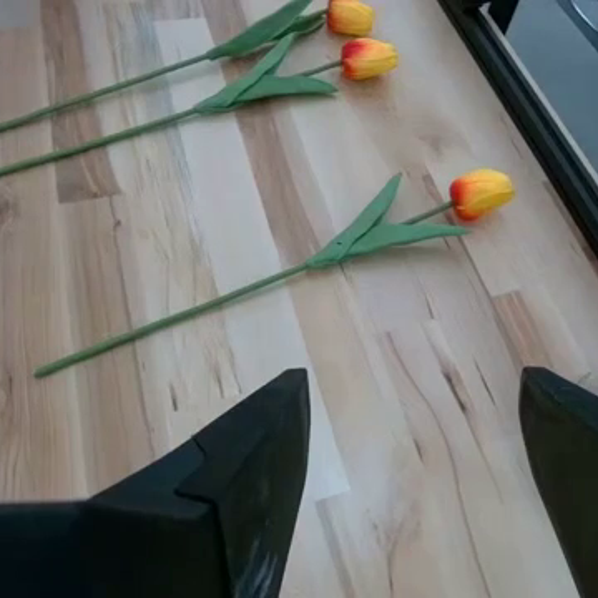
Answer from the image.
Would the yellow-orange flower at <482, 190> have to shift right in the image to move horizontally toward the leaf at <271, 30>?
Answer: no
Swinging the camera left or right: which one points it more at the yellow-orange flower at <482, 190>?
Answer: right
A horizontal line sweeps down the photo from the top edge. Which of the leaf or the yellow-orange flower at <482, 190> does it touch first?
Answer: the leaf
